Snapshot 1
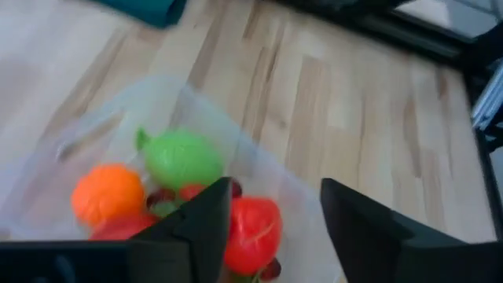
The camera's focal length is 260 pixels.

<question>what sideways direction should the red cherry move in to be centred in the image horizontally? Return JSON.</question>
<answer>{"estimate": "right"}</answer>
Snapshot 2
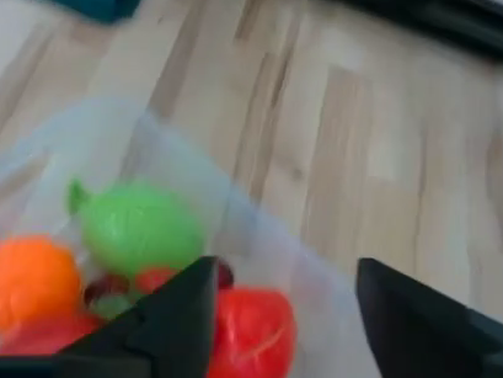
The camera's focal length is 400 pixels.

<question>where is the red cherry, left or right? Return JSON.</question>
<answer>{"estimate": "left"}</answer>
